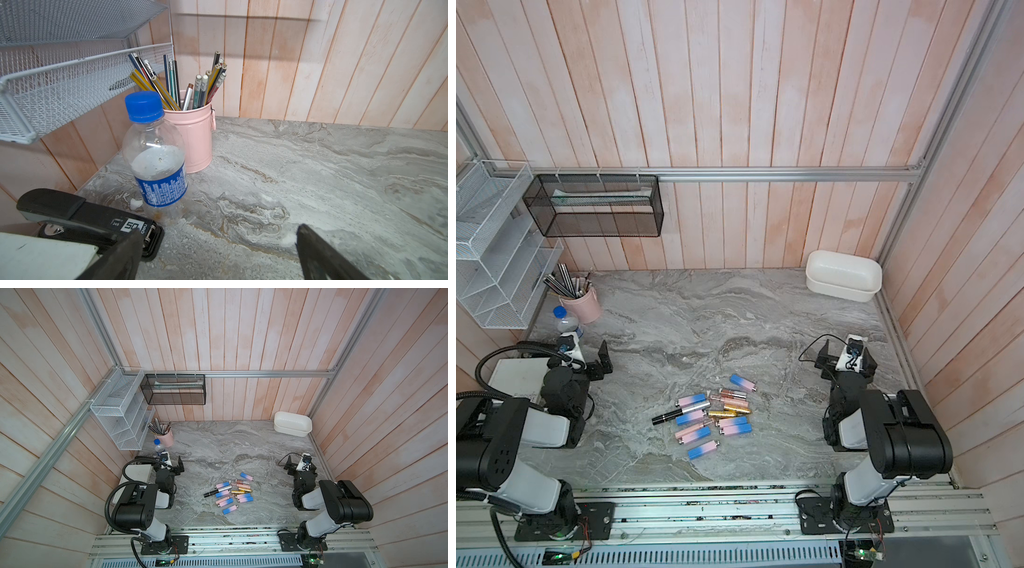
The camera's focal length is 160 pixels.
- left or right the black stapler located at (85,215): left
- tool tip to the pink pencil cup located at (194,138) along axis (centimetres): 16.5
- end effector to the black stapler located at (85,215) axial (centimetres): 5.7
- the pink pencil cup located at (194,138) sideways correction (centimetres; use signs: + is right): -4.1
